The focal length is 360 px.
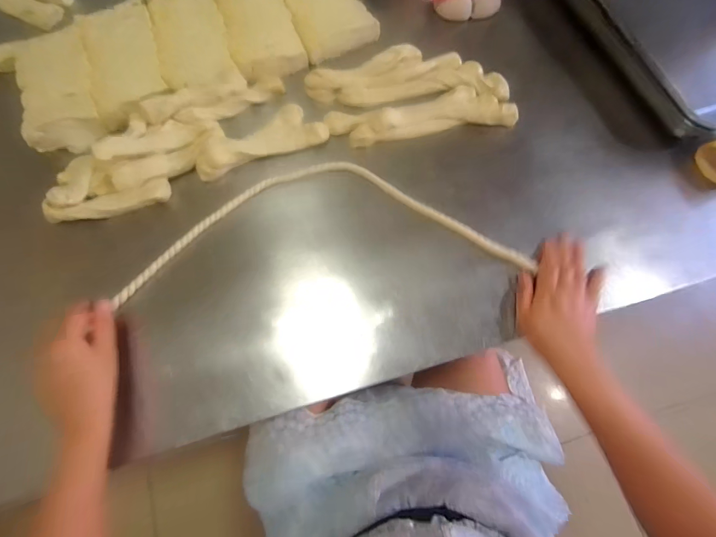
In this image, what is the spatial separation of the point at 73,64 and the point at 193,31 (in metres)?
0.179

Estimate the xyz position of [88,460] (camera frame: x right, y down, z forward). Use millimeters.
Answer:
(-264, 188, 352)

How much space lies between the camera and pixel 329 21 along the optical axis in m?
0.568

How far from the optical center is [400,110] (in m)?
0.510

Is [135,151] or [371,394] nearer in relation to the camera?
[135,151]

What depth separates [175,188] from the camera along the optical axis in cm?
50.3

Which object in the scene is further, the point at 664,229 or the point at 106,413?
the point at 664,229

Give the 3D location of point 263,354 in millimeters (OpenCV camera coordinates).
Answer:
(-113, 104, 432)

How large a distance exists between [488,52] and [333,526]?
2.536 ft

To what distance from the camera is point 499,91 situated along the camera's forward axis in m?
0.535

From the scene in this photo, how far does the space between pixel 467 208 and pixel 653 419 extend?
133.7 centimetres

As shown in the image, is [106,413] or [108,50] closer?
[106,413]

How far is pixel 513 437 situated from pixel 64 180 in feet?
2.385

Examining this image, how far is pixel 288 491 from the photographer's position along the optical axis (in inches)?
19.26

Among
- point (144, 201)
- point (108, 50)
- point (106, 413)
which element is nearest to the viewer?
point (106, 413)

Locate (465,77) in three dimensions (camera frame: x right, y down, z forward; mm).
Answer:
(161, -283, 535)

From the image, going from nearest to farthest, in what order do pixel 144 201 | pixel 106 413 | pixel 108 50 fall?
1. pixel 106 413
2. pixel 144 201
3. pixel 108 50

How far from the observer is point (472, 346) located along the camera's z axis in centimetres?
43.7

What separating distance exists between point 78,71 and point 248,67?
0.802ft

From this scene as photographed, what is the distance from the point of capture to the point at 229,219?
48.7cm

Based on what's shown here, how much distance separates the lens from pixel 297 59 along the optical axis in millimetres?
563

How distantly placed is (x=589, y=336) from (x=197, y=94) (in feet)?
1.990

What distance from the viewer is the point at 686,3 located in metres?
0.787
